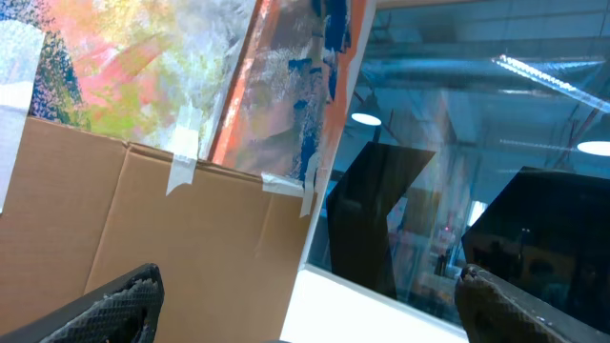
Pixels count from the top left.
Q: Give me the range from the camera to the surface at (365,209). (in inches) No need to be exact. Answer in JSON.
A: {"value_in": 37}
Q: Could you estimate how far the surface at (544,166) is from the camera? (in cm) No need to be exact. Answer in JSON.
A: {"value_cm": 73}
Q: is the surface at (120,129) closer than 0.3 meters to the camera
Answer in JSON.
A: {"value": false}
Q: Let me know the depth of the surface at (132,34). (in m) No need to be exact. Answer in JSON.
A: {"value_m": 0.47}
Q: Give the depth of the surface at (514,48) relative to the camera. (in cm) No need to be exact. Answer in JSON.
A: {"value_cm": 80}
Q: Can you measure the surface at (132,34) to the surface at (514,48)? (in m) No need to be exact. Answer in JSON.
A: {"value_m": 0.88}
